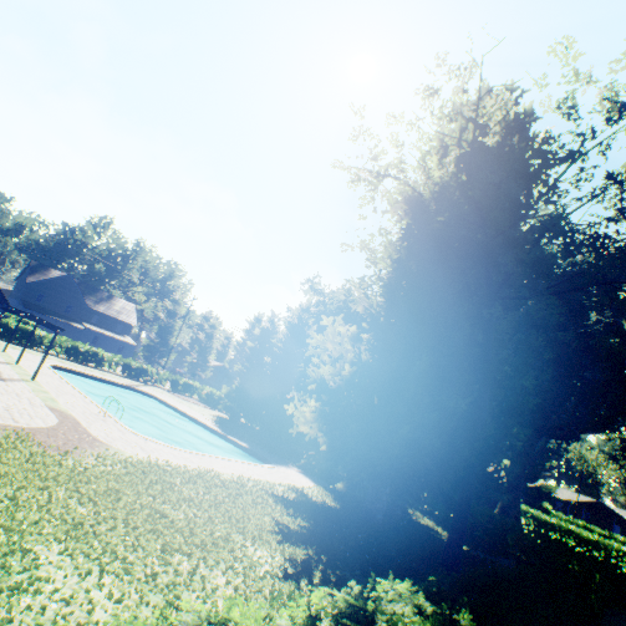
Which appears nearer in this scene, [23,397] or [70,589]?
[70,589]

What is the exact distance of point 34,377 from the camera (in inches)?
855

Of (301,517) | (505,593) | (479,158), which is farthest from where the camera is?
(479,158)

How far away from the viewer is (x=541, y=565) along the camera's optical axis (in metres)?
13.7

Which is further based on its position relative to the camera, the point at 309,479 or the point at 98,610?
the point at 309,479

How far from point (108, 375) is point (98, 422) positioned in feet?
77.6

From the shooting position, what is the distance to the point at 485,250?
16.7 meters

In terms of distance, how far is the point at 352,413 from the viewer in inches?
748

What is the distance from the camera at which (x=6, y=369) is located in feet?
72.2

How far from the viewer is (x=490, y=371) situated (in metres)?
16.7

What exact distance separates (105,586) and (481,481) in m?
17.3

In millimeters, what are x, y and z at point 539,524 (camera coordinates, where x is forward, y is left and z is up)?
(48724, -26005, -24352)

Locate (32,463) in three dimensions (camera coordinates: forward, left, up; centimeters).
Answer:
(1043, 754, -405)

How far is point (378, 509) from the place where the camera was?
19.1m

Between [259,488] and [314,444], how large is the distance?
1762 centimetres

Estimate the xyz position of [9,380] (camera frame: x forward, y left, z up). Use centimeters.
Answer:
(1940, 1539, -341)

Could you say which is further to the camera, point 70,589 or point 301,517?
point 301,517

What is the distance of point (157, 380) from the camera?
153 feet

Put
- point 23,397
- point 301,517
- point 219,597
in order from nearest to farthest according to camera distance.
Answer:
point 219,597 < point 301,517 < point 23,397

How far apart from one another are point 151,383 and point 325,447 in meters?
31.4

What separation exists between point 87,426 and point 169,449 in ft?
12.0

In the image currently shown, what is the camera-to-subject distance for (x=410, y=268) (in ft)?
64.1

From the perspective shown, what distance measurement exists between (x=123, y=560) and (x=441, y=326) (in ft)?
53.3
